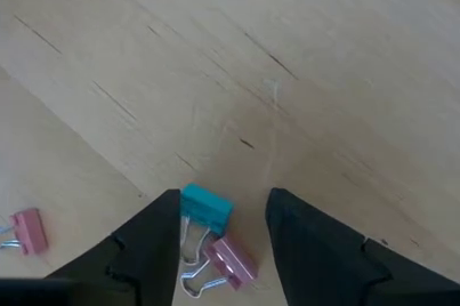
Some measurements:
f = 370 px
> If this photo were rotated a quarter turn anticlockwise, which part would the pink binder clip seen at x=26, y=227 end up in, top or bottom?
bottom
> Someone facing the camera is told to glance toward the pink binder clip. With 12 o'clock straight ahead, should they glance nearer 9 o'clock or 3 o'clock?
3 o'clock
